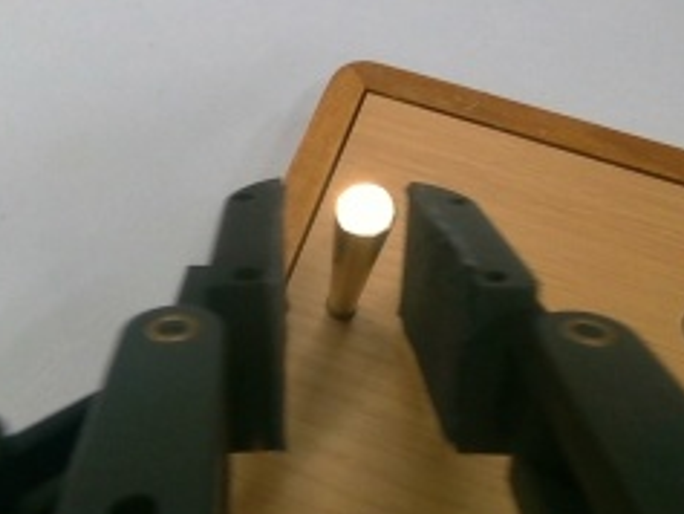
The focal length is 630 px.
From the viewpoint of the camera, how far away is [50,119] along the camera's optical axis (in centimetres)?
15.8

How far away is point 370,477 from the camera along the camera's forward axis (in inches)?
4.07

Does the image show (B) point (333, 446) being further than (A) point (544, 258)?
No

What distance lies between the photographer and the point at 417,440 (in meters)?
0.099

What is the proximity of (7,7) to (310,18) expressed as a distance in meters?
0.089

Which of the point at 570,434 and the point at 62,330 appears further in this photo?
the point at 62,330

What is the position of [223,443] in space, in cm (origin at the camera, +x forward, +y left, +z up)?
(6.2, 1.2, -1.8)

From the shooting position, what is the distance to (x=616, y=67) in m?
0.184

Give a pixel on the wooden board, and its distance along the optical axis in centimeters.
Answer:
(619, 295), 12.3 centimeters

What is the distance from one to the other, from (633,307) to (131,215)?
0.361 feet

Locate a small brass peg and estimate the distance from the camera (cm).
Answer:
[356,252], 8.7 cm

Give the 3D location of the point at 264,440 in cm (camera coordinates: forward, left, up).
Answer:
(8.1, 1.0, -2.4)

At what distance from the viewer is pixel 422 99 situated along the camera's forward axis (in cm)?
14.1

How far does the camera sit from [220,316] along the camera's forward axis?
0.078 m

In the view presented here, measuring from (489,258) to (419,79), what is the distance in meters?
0.073

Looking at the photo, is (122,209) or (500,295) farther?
(122,209)

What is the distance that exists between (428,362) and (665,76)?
13.7 cm

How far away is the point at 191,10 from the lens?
0.596 ft

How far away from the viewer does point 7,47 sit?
0.169m
